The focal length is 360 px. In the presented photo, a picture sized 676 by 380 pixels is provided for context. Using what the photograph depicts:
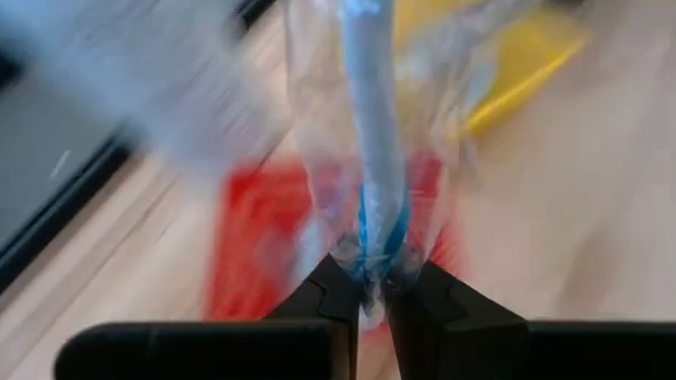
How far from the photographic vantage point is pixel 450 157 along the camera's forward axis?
11.47 inches

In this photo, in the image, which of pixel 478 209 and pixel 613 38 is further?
pixel 613 38

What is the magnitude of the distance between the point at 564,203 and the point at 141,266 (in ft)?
1.120

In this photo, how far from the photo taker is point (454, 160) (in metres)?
0.291

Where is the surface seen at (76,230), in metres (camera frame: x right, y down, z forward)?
(-0.243, 0.038, 0.327)

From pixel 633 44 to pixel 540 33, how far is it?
0.119m

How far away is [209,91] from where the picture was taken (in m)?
0.234

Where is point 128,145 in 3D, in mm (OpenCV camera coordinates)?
(-209, -45, 353)

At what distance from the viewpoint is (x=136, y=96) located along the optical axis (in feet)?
0.679

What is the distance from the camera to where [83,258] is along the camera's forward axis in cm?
31.2

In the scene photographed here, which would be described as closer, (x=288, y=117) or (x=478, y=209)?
(x=478, y=209)

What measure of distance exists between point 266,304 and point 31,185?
27.8cm

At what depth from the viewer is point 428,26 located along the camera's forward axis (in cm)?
32.4

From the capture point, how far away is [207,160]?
0.276 metres

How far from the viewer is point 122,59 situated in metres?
0.186

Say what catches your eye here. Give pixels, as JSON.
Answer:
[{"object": "blue-and-white toothbrush", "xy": [371, 123]}]

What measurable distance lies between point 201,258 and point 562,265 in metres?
0.274

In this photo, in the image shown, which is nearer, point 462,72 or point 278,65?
point 462,72
